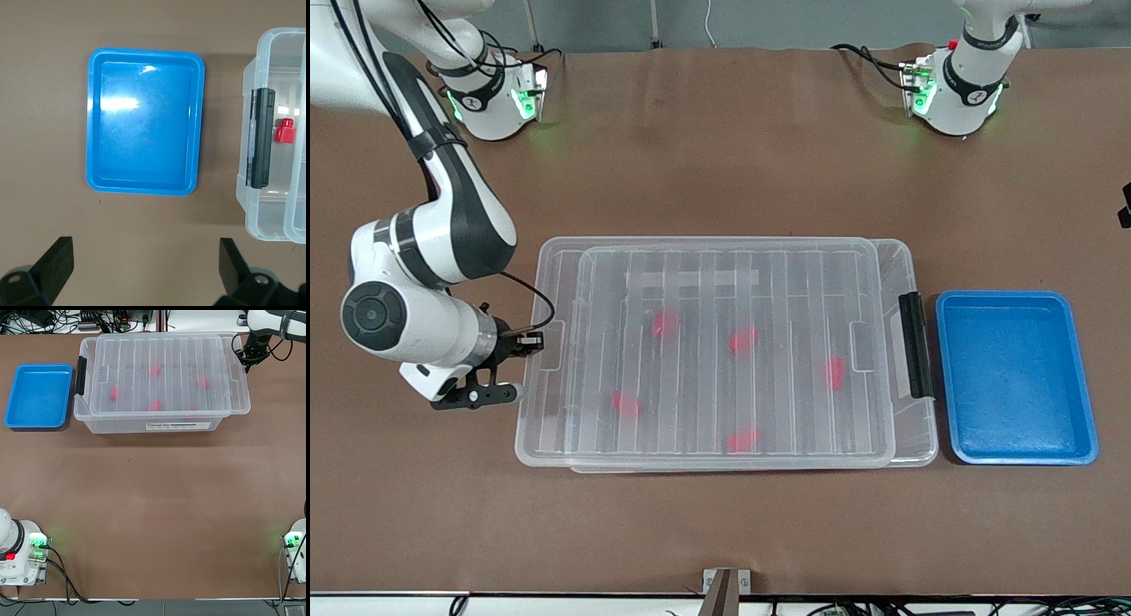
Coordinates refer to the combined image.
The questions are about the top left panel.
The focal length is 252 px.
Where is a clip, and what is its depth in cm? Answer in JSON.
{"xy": [262, 138], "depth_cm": 43.9}
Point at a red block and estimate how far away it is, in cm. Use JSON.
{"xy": [285, 130], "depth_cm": 57.5}
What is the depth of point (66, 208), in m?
0.64
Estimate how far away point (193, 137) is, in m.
0.59
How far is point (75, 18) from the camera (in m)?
0.57
